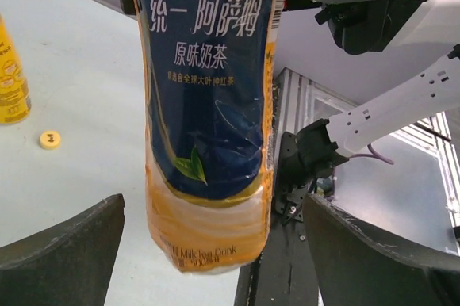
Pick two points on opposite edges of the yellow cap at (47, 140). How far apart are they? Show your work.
Actual span ≈ 3.0 cm
Edges: (40, 140), (60, 140)
Span in the image = 60 − 40 = 20 px
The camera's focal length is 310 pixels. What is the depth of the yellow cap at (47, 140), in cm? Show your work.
Depth = focal length × actual span / span in the image = 310 × 3.0 / 20 = 46.5 cm
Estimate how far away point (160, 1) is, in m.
0.101
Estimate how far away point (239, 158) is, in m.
0.120
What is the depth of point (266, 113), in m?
0.122
